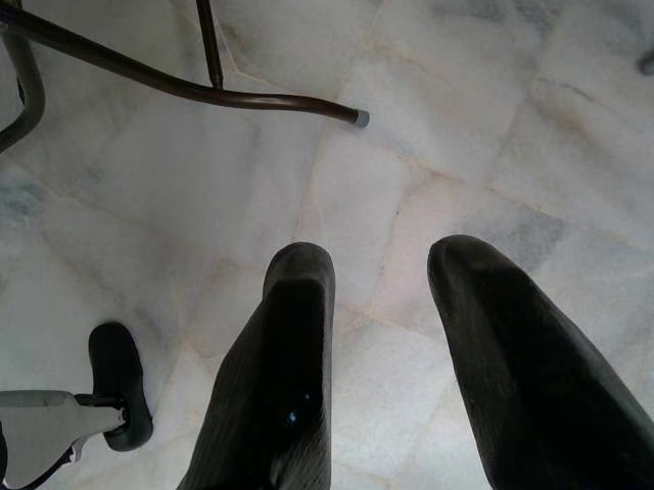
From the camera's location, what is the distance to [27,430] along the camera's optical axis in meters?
0.414

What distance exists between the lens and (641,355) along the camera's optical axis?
642 mm

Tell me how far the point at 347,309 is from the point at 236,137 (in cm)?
32.8

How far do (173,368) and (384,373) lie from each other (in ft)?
1.081

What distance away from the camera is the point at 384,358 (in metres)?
0.641

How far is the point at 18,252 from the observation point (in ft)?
2.156

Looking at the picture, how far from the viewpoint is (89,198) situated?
65.9 centimetres

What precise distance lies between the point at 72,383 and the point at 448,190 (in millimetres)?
666

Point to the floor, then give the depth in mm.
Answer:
(459, 123), 662 mm

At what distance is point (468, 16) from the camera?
67.2 centimetres

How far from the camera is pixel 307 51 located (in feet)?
2.197

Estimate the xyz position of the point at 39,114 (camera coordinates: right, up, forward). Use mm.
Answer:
(-361, 158, 515)

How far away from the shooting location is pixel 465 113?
66.3 centimetres

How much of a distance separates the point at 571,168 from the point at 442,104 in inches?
9.08

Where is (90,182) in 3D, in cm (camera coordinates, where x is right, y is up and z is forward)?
(-38.1, 9.4, 66.1)
